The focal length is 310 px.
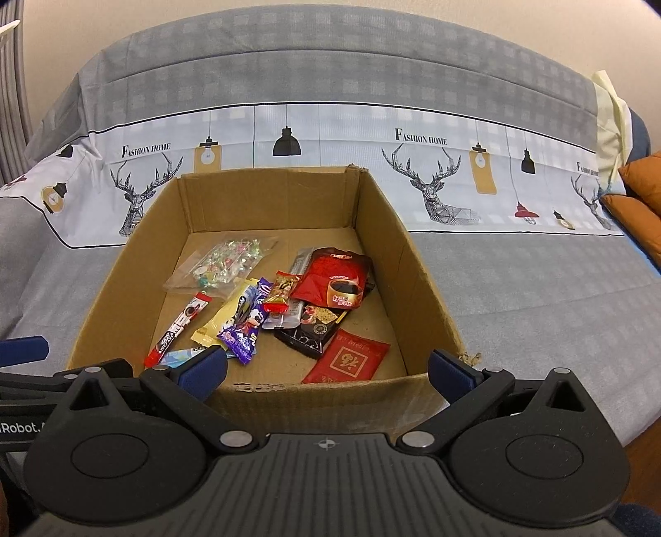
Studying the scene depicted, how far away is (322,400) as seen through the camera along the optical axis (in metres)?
0.15

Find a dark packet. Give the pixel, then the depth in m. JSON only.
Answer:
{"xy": [314, 335], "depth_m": 0.300}

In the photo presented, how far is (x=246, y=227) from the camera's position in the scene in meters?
0.47

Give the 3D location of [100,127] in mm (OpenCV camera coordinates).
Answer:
(-545, -354, 517)

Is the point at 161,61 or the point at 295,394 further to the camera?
the point at 161,61

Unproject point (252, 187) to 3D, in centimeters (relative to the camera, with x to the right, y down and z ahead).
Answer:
(-11.3, -12.9, 42.6)

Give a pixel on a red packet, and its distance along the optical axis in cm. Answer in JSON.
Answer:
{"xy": [347, 364], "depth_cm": 28.3}

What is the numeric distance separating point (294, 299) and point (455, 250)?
12.31 inches

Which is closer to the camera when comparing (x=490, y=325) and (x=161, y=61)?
(x=490, y=325)

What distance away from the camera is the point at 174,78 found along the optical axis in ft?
1.68

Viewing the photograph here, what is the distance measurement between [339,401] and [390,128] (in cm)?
60.5

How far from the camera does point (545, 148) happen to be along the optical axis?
2.132 ft

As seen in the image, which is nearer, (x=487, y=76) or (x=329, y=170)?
(x=329, y=170)

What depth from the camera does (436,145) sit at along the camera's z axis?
0.62 meters

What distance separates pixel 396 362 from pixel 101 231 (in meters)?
0.59

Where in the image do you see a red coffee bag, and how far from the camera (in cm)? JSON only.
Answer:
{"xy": [337, 279], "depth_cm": 35.2}

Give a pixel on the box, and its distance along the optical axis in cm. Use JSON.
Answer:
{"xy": [322, 397], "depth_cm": 15.1}

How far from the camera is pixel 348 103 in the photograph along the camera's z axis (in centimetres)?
58.6

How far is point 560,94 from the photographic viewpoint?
0.59 meters

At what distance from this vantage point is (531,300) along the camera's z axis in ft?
1.34

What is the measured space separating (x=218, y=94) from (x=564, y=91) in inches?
36.94
